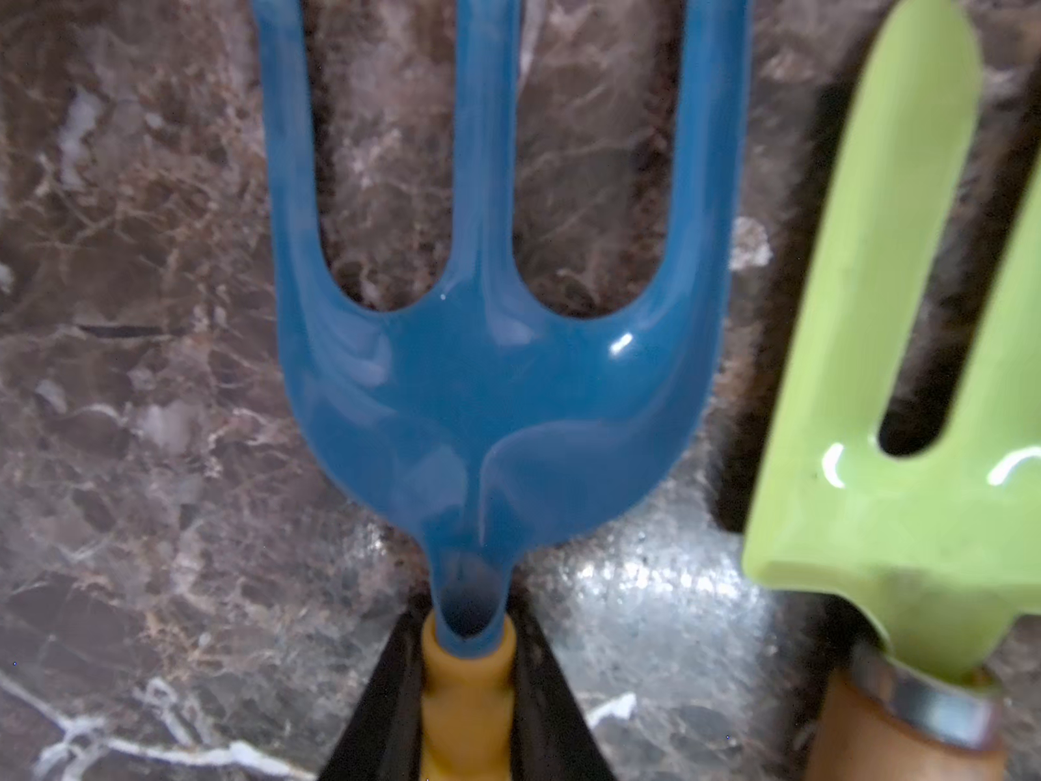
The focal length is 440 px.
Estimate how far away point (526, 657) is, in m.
0.08
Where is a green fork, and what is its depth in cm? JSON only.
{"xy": [957, 538], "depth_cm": 7.4}
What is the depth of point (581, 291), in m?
0.07
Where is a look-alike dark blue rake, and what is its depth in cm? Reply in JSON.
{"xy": [492, 418], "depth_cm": 7.6}
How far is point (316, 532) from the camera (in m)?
0.09
